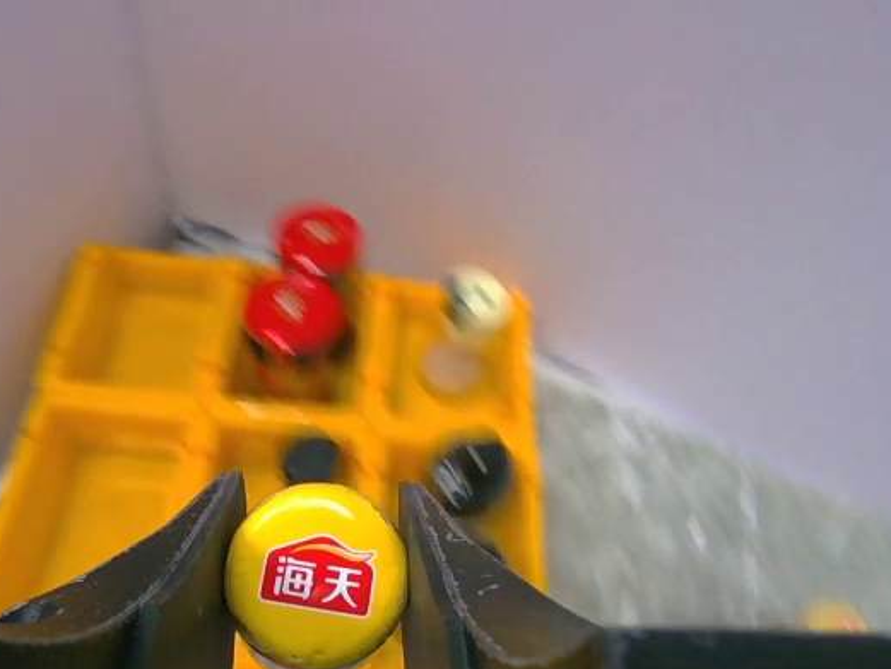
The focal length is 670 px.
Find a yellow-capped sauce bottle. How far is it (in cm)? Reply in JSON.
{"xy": [317, 560], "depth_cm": 11.3}
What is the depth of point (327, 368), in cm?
49.5
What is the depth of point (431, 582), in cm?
9.0
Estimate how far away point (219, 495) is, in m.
0.13
